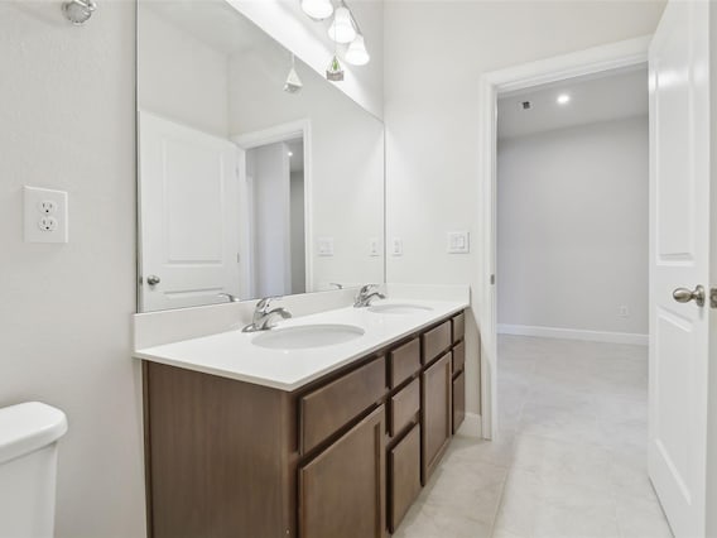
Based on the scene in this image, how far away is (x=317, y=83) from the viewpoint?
174 centimetres

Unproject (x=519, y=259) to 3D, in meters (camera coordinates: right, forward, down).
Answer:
(2.09, 4.60, -0.12)

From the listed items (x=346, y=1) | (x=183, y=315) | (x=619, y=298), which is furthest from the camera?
(x=619, y=298)

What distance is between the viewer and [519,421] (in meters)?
2.20

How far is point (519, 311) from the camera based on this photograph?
4.61 metres

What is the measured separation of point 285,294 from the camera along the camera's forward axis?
5.13 ft

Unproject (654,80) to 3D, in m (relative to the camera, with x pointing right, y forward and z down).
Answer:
(1.24, 1.46, -0.79)

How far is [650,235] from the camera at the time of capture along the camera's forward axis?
1533mm

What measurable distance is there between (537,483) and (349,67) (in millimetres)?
2224

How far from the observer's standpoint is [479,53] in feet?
6.50

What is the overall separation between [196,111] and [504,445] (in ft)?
6.85

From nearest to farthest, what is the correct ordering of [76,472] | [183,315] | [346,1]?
[76,472] < [183,315] < [346,1]

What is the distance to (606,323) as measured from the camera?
409 cm

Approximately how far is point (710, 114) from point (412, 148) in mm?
1418

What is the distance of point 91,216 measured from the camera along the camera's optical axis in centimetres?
92

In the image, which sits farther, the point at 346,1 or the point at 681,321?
the point at 346,1

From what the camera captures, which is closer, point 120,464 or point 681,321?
point 120,464

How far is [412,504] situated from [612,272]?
387 centimetres

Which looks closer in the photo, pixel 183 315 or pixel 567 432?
pixel 183 315

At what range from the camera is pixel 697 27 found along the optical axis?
1.01 meters

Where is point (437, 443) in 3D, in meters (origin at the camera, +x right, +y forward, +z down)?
(0.35, 1.58, 0.77)

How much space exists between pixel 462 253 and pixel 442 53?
1163 mm

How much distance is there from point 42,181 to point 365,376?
0.90 m
